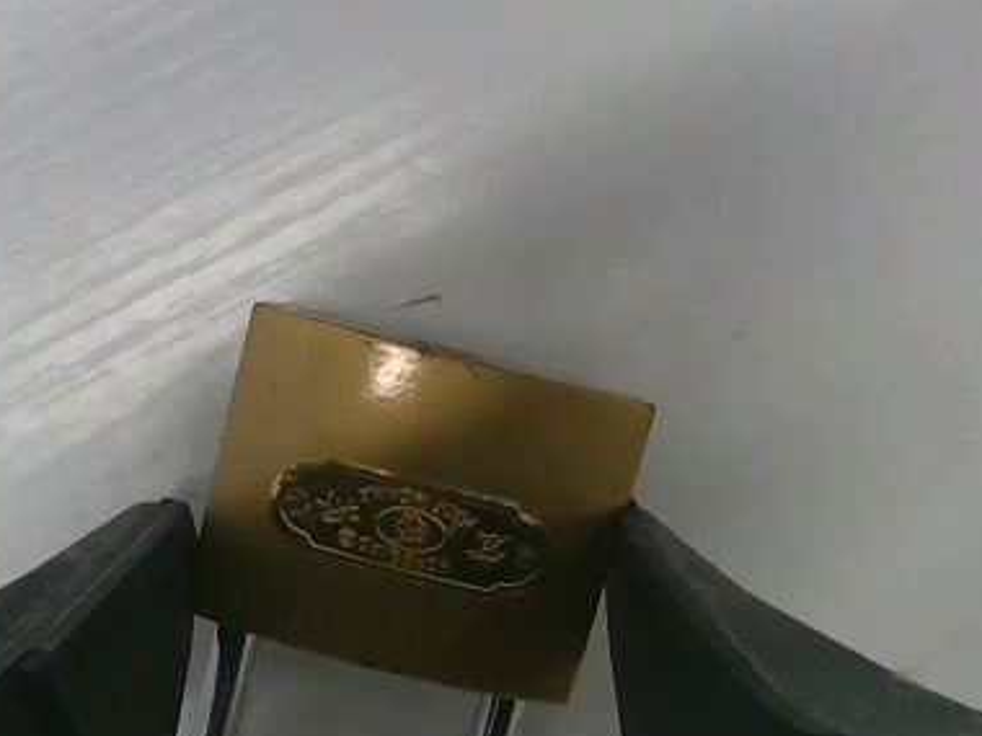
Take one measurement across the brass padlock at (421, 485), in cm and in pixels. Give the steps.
True size: about 4.5 cm
Edges: (376, 668), (455, 352)
Size in pixels = sqrt((455 - 376)^2 + (668 - 352)^2) = 326 px
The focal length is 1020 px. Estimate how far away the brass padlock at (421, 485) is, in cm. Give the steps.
Distance from the camera = focal length * true size / size in pixels = 1020 * 4.5 / 326 = 14.1 cm
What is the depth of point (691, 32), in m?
0.153
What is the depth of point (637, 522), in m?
0.133
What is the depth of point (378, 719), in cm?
16.3
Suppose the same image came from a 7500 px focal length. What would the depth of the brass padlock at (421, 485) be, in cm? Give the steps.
Distance from the camera = focal length * true size / size in pixels = 7500 * 4.5 / 326 = 103.5 cm
